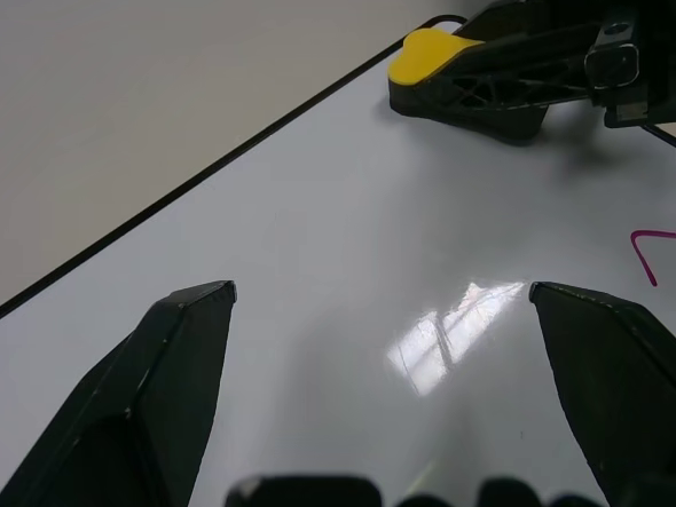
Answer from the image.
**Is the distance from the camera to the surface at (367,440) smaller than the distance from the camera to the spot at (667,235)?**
Yes

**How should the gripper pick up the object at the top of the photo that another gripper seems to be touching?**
Wait until the other gripper is clear of it, then close the jaws gently on its sides.

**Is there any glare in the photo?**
Yes, a bright patch of light is reflected off the glossy white surface.

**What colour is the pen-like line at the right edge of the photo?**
It is a pinkish purple, or magenta.

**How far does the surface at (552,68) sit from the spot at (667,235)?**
9.0 cm

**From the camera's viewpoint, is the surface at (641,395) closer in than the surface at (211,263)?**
Yes

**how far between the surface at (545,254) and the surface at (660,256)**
4.5 cm

